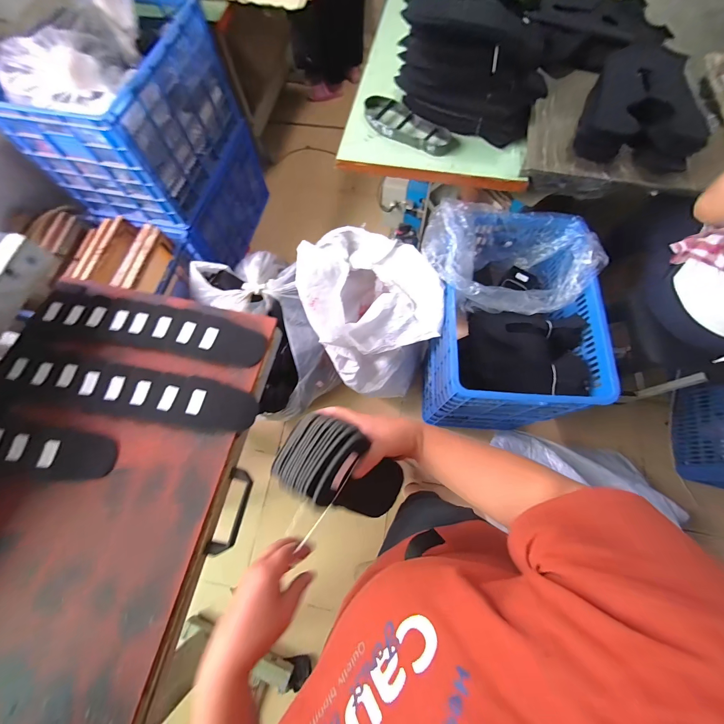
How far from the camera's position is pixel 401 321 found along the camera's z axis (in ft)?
3.494

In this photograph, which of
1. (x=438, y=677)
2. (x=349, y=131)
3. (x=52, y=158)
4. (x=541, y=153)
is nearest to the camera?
(x=438, y=677)

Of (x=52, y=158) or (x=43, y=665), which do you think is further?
(x=52, y=158)

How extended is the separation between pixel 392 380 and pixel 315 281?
486 mm

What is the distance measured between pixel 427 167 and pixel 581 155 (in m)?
0.374

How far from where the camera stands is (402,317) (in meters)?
1.048

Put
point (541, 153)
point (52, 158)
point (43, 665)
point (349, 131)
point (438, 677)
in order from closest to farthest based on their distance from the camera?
point (438, 677)
point (43, 665)
point (541, 153)
point (349, 131)
point (52, 158)

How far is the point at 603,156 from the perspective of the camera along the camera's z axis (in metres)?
0.742

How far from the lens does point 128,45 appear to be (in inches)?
39.87

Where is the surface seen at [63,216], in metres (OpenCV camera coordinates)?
(-1.140, -0.557, 1.172)

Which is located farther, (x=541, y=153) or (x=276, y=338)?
(x=541, y=153)

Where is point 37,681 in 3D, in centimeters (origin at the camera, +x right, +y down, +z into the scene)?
(-46.0, 45.3, 43.5)

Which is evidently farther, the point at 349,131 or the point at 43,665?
the point at 349,131

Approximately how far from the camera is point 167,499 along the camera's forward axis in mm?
513

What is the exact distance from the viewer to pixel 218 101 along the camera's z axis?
1.227 meters

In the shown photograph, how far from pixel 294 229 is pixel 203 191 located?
740 millimetres

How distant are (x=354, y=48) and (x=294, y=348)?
1900 mm

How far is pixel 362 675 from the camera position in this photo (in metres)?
0.229

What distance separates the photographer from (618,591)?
17.1cm

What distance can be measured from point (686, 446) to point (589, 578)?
154.4 centimetres

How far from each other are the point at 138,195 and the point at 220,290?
0.417m

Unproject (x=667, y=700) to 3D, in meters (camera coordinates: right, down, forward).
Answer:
(0.131, 0.145, 0.132)

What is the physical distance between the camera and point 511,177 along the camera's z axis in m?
0.814
